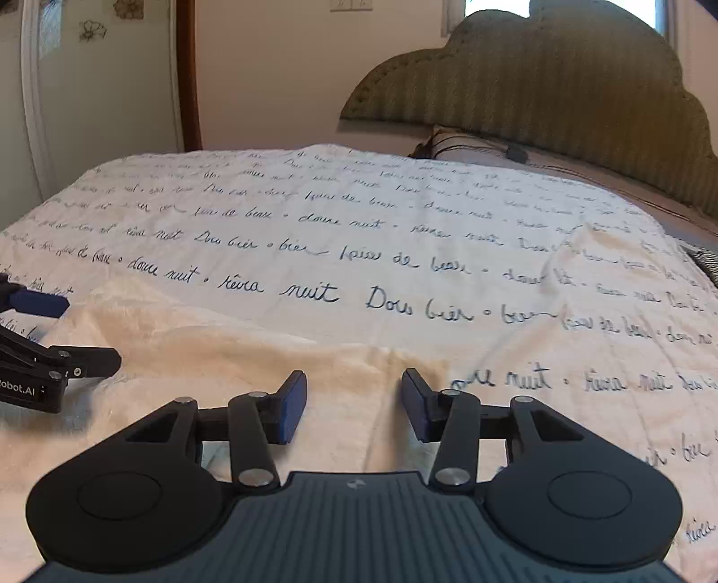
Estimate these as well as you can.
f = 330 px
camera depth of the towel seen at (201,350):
155 mm
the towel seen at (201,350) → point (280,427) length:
85 mm
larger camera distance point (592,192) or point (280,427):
point (592,192)
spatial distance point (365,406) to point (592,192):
678 mm
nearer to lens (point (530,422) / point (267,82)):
point (530,422)
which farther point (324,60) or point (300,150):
point (324,60)
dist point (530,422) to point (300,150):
628 mm
